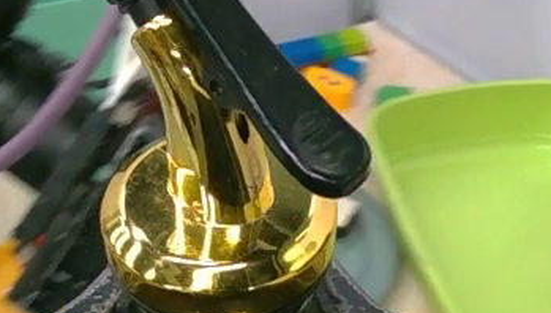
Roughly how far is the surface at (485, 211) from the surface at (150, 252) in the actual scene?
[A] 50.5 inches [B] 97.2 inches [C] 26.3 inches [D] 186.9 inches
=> C
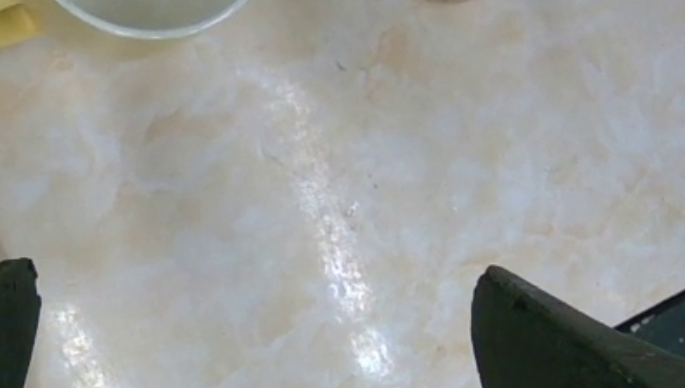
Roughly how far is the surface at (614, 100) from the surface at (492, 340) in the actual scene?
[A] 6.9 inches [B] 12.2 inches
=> B
